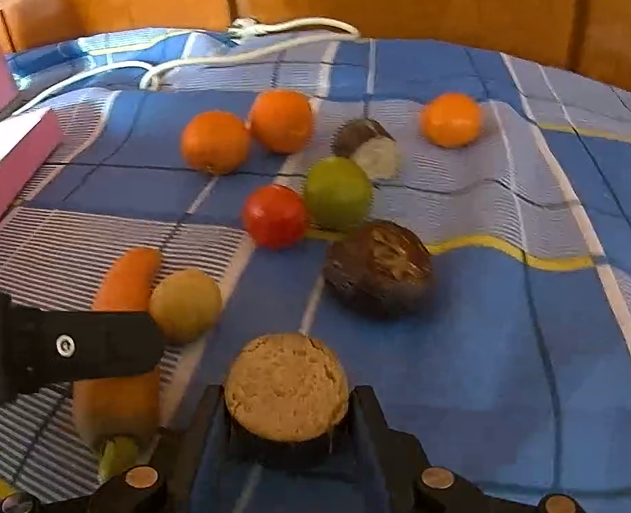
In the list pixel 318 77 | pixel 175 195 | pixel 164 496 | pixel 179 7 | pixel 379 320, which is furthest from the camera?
pixel 179 7

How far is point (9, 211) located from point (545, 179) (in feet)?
1.123

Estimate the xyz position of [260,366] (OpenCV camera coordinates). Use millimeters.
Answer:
(-15, 30, 111)

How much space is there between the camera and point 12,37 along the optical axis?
1.518 feet

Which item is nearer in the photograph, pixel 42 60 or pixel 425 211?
pixel 425 211

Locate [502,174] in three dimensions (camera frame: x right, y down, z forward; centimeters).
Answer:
(10.4, -4.6, 21.6)

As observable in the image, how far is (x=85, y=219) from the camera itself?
0.215m

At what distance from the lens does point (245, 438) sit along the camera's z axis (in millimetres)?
102

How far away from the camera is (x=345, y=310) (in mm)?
161

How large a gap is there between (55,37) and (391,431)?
2.120 ft

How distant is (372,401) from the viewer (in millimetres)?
107

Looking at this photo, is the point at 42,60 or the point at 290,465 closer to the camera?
the point at 290,465

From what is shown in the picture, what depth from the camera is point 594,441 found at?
0.107m

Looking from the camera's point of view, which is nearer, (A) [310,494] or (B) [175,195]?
(A) [310,494]

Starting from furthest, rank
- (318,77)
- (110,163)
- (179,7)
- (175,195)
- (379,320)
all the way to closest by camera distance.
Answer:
(179,7) > (318,77) > (110,163) > (175,195) > (379,320)

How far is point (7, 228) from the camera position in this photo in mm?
215

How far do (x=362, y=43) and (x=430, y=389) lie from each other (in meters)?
0.347

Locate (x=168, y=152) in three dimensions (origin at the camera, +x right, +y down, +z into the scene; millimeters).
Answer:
(-96, -70, 263)

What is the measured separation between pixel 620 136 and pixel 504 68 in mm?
125

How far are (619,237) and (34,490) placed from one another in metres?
0.282

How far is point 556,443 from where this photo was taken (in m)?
0.109

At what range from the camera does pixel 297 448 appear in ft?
0.329

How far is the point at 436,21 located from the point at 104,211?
38.2cm
